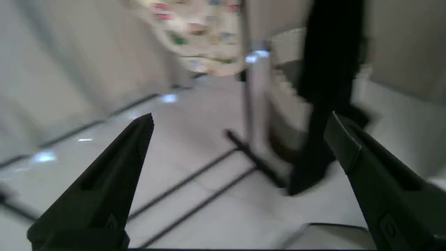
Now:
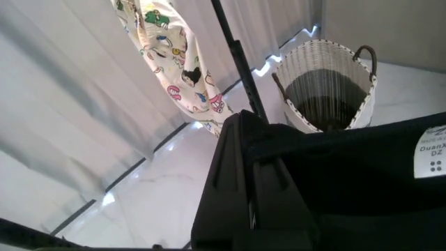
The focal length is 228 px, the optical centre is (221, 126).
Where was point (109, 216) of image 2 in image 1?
[40, 175]
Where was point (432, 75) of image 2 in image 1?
[401, 96]
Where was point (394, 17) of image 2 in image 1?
[381, 33]
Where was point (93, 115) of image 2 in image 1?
[49, 51]
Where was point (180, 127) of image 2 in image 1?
[148, 97]
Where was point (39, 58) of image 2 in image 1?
out of view
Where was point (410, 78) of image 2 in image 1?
[382, 95]
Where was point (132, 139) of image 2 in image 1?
[91, 94]
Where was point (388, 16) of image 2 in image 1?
[375, 32]
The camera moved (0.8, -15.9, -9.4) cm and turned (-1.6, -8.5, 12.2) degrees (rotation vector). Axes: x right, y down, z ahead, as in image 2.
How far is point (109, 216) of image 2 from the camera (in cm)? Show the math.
In image 1: (40, 175)
Lens distortion: small
Without the rotation = (40, 175) rotated by (1.6, 8.5, -12.2) degrees = (102, 194)
Parallax in y = 194 - 216 = -22 px
Pixels from centre = 194 - 126 = 68 px
Depth = (focal length · move down - pixels from centre · move ahead) / parallax = (228 · (-15.9) - 68 · (-9.4)) / (-22) = (-3625.2 - (-639.2)) / (-22) = -2986 / (-22) = 135.7 cm
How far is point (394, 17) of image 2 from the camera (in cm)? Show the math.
In image 1: (381, 33)
Lens distortion: small
Without the rotation = (381, 33) rotated by (1.6, 8.5, -12.2) degrees = (412, -27)
Parallax in y = -27 - 17 = -44 px
Pixels from centre = -27 - 126 = -153 px
Depth = (focal length · move down - pixels from centre · move ahead) / parallax = (228 · (-15.9) - (-153) · (-9.4)) / (-44) = (-3625.2 - 1438.2) / (-44) = -5063.4 / (-44) = 115.1 cm
